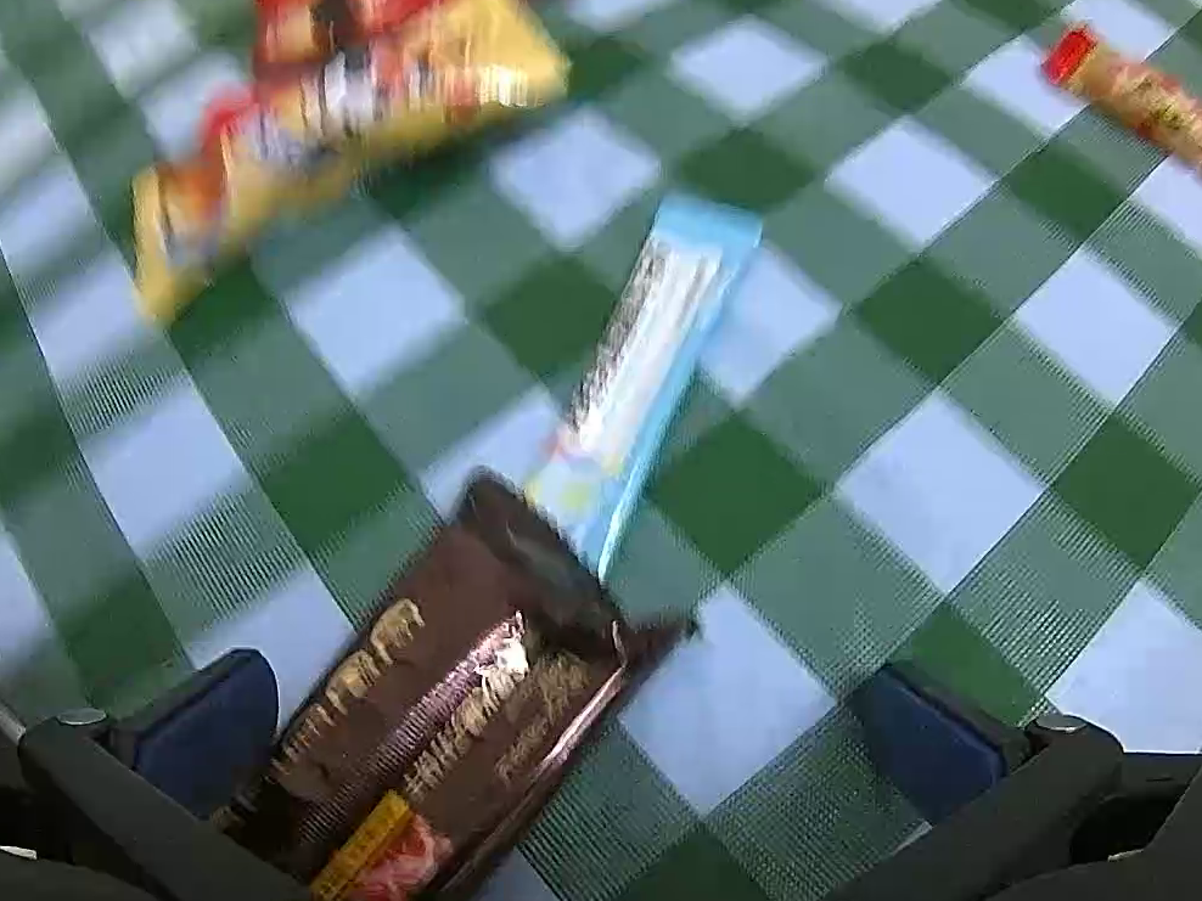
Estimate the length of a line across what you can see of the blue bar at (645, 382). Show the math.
Real span ≈ 2.1 cm
Edges: (593, 358), (682, 399)
Span in pixels = √((682 - 593)² + (399 - 358)²) = 98 px
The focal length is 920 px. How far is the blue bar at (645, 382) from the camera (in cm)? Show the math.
Distance = focal length × real span / span in pixels = 920 × 2.1 / 98 = 19.7 cm
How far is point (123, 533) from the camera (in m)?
0.188
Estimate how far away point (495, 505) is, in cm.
14.0
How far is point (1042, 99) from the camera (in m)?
0.215
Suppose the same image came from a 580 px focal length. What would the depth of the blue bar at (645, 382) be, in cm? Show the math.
Distance = focal length × real span / span in pixels = 580 × 2.1 / 98 = 12.4 cm
